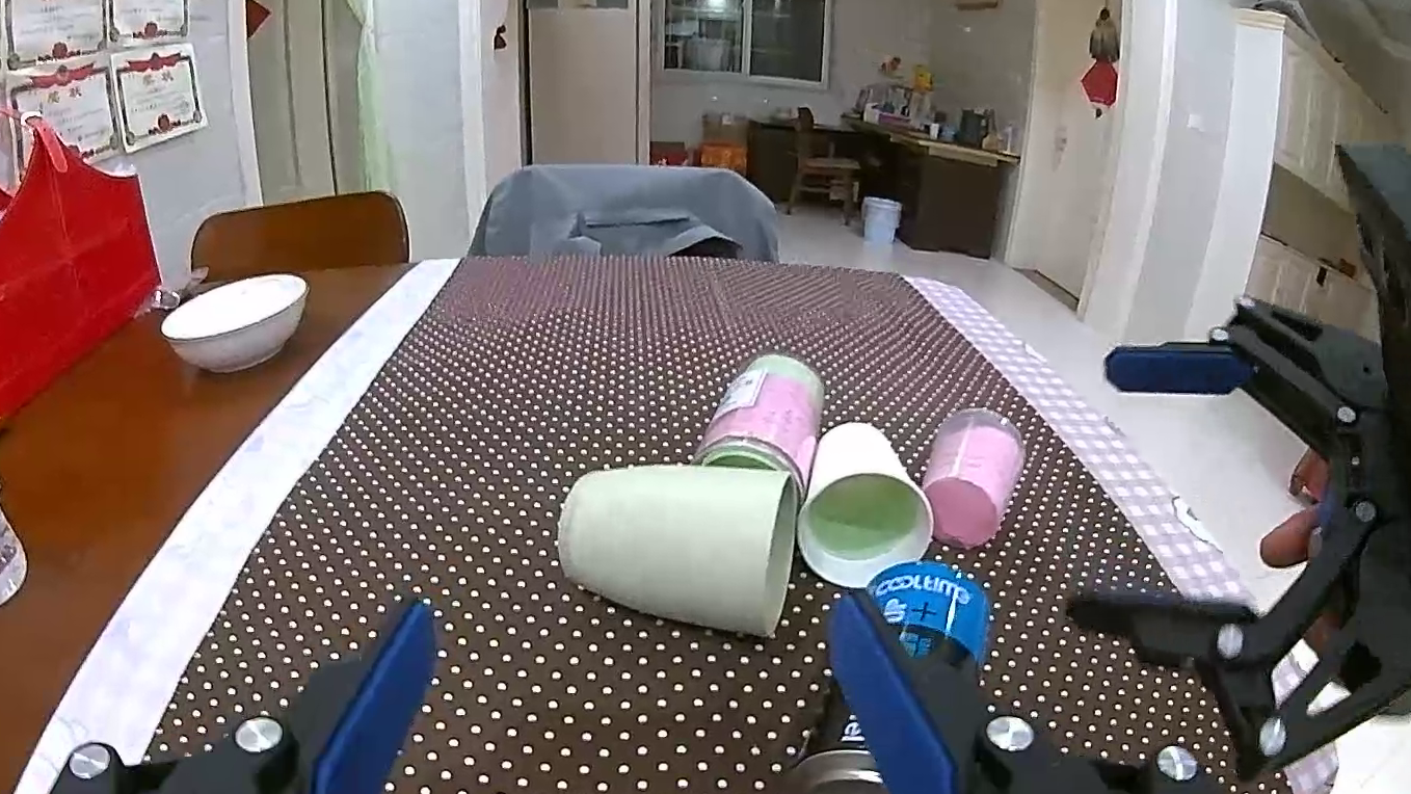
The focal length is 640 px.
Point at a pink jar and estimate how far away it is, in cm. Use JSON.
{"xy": [764, 413], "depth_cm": 36.5}
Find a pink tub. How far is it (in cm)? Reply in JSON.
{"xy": [973, 475], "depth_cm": 33.5}
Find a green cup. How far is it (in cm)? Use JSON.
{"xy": [676, 548], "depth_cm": 27.6}
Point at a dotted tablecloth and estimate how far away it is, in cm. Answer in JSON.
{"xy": [520, 782], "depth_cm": 23.5}
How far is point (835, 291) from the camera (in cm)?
74.2
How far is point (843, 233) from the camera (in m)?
3.869
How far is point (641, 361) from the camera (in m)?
0.565
